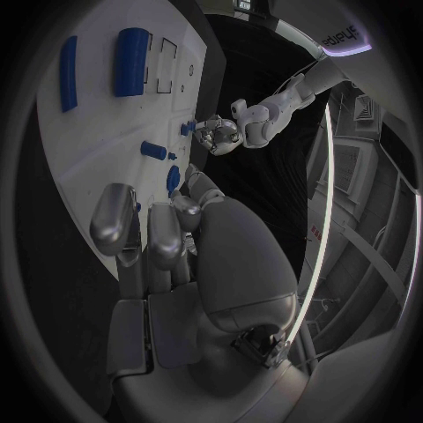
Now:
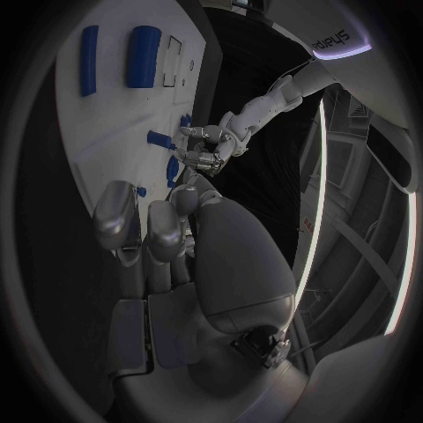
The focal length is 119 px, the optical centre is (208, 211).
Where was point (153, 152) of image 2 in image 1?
[150, 165]
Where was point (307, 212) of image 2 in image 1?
[314, 219]
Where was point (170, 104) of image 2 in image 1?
[168, 112]
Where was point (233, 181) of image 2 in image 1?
[238, 190]
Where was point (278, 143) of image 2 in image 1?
[285, 149]
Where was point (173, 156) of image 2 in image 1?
[173, 166]
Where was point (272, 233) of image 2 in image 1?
[279, 243]
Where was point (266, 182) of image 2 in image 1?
[272, 190]
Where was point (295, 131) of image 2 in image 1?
[301, 137]
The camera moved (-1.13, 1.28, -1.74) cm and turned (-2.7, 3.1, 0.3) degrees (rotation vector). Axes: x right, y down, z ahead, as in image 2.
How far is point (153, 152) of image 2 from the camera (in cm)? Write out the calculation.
In image 1: (150, 165)
Lens distortion: too large to triangulate
Estimated depth ≈ 19.3 cm
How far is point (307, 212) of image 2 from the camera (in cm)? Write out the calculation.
In image 1: (314, 219)
Lens distortion: too large to triangulate
Estimated depth ≈ 238.1 cm
